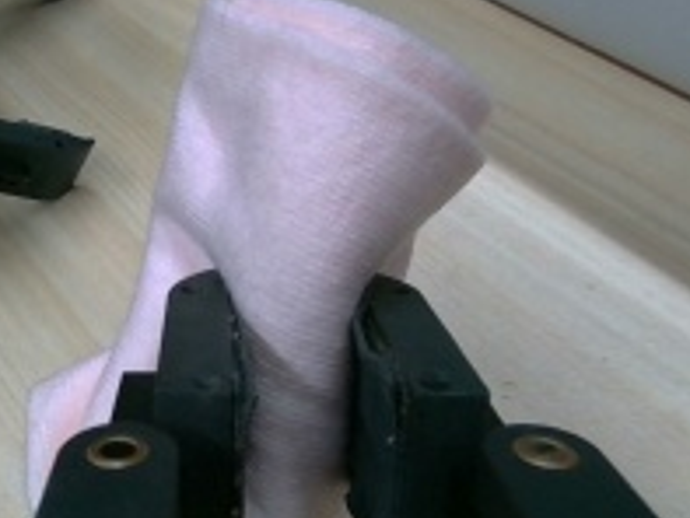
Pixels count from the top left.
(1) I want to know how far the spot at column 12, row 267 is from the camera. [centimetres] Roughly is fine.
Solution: 21
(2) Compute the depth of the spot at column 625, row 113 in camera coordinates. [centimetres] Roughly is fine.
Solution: 21
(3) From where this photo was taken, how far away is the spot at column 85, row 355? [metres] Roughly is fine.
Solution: 0.20
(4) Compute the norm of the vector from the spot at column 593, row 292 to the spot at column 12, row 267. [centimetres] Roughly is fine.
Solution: 16
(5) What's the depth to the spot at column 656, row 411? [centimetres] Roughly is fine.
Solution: 17
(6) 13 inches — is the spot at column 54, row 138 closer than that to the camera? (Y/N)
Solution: Y.
